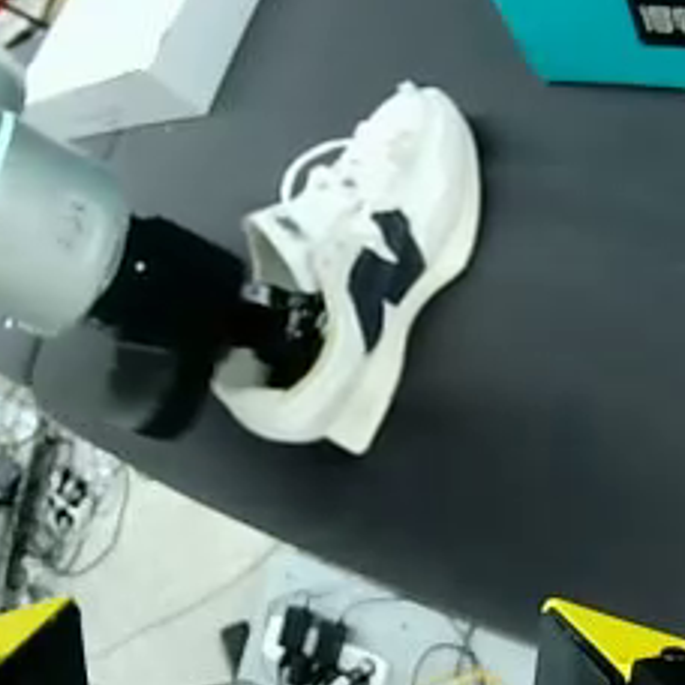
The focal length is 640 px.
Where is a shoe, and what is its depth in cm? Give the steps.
Pixel: (365, 232)
Endpoints: (255, 212), (425, 304)
Apparent size = √((425 − 255)² + (304 − 212)²) = 193 px
Actual size ≈ 13.5 cm
Depth = focal length × actual size / apparent size = 640 × 13.5 / 193 = 44.8 cm
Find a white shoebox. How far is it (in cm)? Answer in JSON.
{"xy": [145, 37], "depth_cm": 63.0}
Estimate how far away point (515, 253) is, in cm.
43.0
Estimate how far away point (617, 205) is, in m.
0.391
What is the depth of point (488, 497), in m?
0.405
